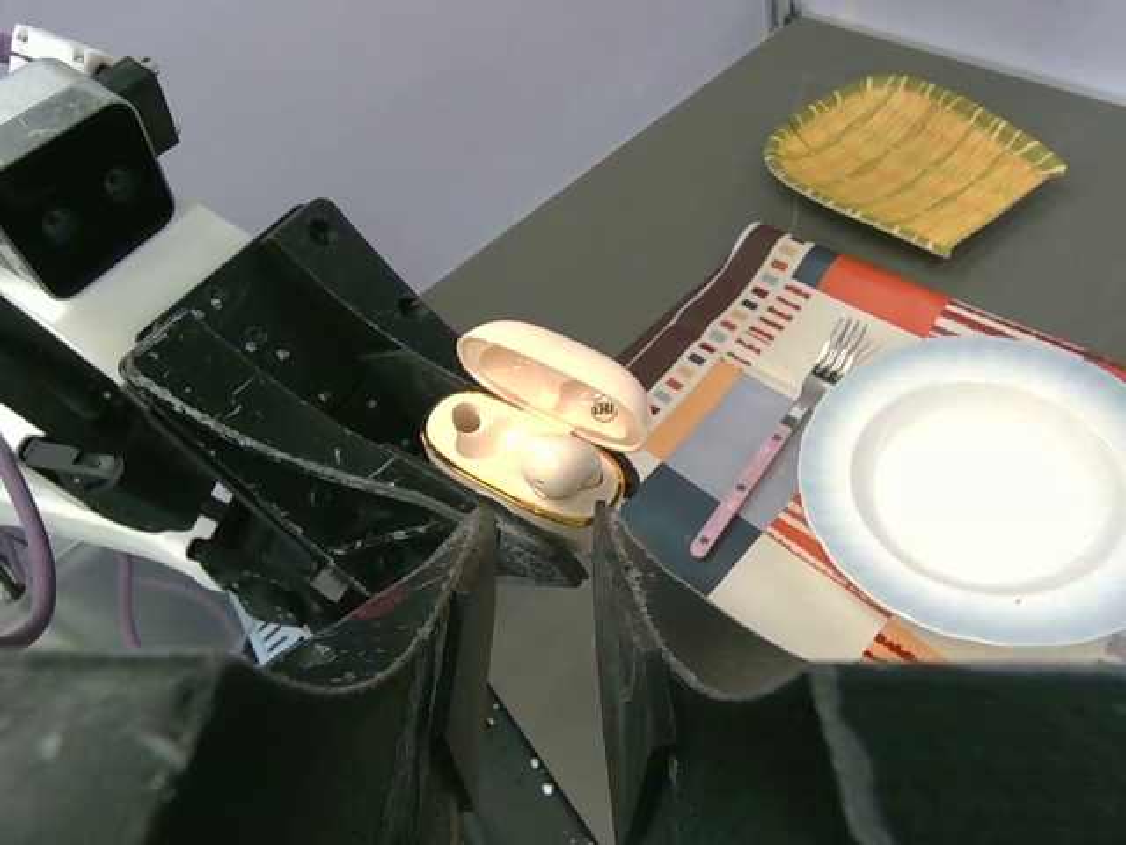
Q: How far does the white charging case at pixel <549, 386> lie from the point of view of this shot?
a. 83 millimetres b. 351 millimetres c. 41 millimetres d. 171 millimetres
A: d
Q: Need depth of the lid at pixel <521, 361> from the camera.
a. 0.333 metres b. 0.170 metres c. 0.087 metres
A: b
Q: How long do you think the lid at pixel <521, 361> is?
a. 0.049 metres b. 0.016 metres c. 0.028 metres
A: a
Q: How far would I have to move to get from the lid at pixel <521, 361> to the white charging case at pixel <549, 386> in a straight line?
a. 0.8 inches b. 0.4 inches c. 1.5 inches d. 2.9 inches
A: b
